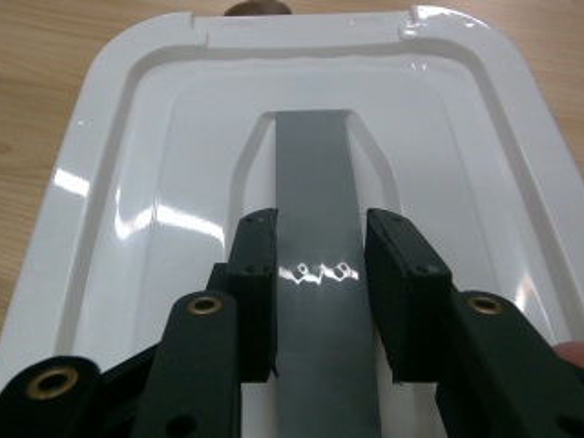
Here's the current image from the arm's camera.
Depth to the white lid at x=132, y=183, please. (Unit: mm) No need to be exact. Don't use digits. One hundred sixty millimetres
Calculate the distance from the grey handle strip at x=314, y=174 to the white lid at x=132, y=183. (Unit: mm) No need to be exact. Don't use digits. Seventy-six millimetres
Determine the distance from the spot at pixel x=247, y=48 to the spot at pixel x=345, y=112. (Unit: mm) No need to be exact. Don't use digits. Sixty-two millimetres
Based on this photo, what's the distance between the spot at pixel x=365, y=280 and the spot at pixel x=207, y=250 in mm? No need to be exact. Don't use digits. Fifty-seven millimetres
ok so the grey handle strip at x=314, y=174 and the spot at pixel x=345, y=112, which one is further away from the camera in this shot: The spot at pixel x=345, y=112
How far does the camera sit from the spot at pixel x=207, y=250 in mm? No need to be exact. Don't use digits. One hundred thirty-three millimetres
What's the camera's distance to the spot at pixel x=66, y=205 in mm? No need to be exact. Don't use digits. One hundred forty-three millimetres
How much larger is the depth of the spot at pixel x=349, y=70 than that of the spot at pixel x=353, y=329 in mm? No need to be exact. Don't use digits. Ninety-eight millimetres
